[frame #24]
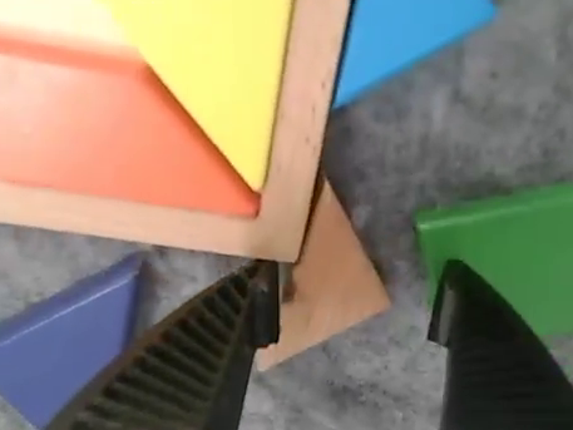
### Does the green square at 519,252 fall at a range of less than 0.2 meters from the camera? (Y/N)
Y

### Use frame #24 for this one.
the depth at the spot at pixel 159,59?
0.095 meters or so.

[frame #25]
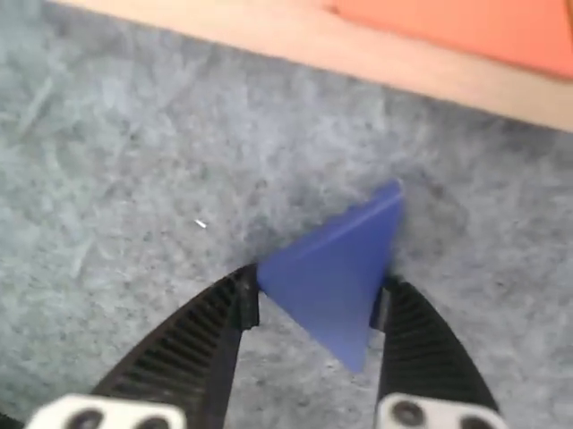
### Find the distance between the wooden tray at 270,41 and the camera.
Roughly 0.077 meters from the viewpoint.

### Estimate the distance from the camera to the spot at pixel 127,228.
Estimated at 0.110 meters.

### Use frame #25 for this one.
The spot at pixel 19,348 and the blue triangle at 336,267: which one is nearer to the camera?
The blue triangle at 336,267.

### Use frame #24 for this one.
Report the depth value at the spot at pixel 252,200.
That's 0.106 meters.

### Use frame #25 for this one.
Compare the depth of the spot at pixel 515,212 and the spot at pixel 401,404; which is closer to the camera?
the spot at pixel 401,404

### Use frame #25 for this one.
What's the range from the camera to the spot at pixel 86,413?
The depth is 0.070 meters.

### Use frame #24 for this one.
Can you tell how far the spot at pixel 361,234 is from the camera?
The spot at pixel 361,234 sits about 0.119 meters away.

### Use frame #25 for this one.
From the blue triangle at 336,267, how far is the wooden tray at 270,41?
Estimated: 0.059 meters.

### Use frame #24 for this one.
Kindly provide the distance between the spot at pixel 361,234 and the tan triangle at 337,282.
Approximately 0.012 meters.

